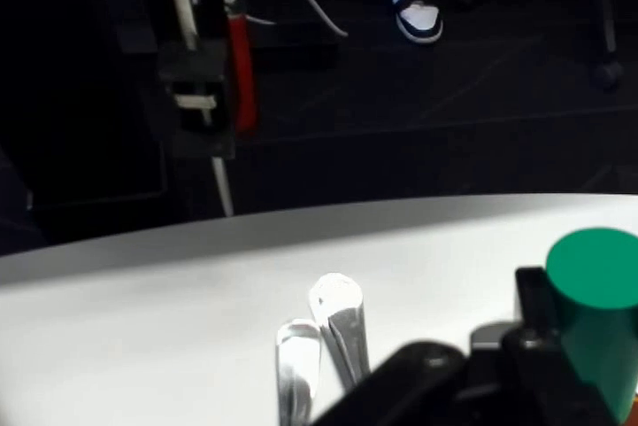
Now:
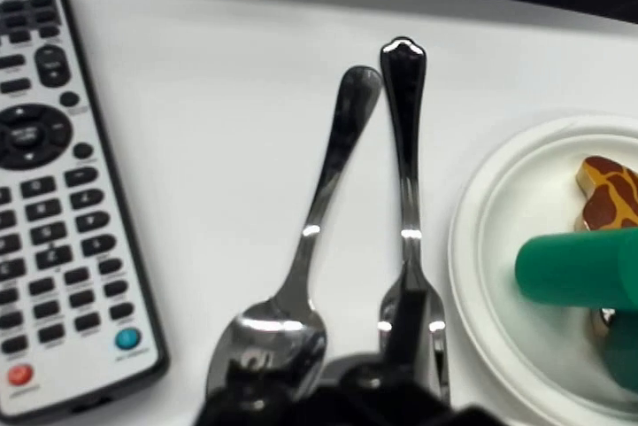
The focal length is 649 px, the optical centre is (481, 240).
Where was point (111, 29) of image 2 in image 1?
[1, 349]
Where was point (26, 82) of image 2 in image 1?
out of view
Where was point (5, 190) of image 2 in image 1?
out of view
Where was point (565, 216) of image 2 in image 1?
out of view
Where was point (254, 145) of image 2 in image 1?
out of view
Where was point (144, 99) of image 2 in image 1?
out of view
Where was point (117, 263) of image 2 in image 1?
out of view
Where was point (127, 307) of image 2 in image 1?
out of view
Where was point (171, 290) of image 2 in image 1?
out of view
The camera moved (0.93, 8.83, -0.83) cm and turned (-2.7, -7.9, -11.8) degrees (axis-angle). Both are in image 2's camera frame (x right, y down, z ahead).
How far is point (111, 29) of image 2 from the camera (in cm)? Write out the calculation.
Same point in image 1: (1, 349)
Lens distortion: small
Without the rotation = (1, 349) rotated by (2.7, 7.9, 11.8) degrees = (120, 227)
Parallax in y = 227 - 29 = 198 px
Pixels from centre = 227 - 240 = -13 px
Depth = (focal length · move down - pixels from centre · move ahead) / parallax = (649 · 8.83 - (-13) · (-0.83)) / 198 = (5730.67 - 10.79) / 198 = 5719.88 / 198 = 28.9 cm
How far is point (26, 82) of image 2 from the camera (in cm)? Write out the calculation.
Same point in image 1: out of view, so can't triangulate
Estimated depth ≈ 24.3 cm
